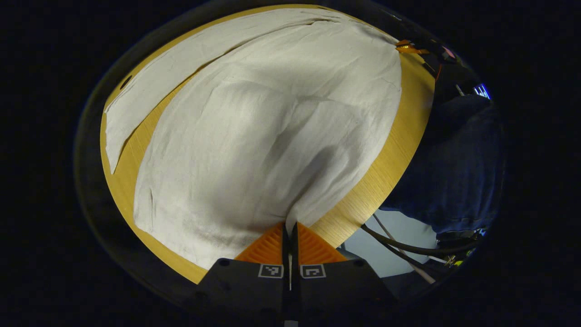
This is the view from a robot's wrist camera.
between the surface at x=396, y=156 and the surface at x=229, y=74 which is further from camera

The surface at x=396, y=156.

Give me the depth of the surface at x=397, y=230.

Roughly 0.836 m from the viewpoint.

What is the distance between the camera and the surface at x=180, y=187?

Looks like 0.127 m.

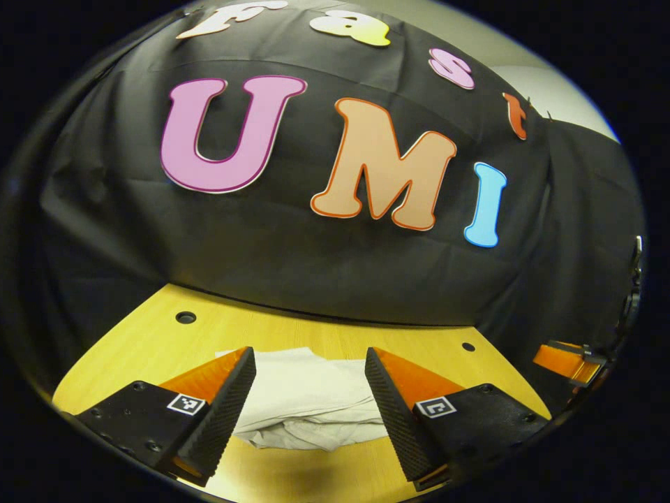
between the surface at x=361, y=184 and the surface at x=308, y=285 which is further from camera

The surface at x=308, y=285.

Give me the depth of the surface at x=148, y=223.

Roughly 0.396 m from the viewpoint.

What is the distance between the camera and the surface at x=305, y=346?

Looks like 0.475 m.

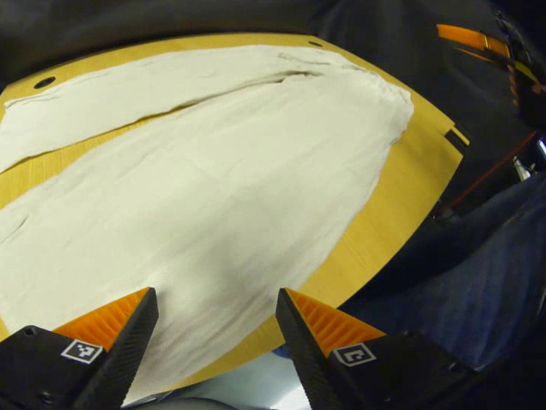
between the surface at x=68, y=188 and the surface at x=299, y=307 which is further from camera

The surface at x=68, y=188.

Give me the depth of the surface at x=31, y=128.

Roughly 0.201 m from the viewpoint.

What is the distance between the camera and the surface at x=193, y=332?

Looks like 0.144 m.

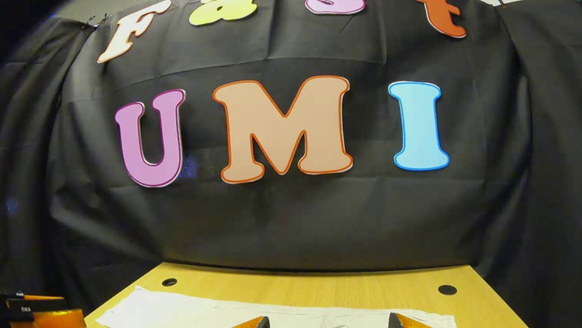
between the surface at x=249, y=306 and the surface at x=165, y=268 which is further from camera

The surface at x=165, y=268.

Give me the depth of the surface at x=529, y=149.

Roughly 0.465 m from the viewpoint.

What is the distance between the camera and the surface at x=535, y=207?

Looks like 0.436 m.

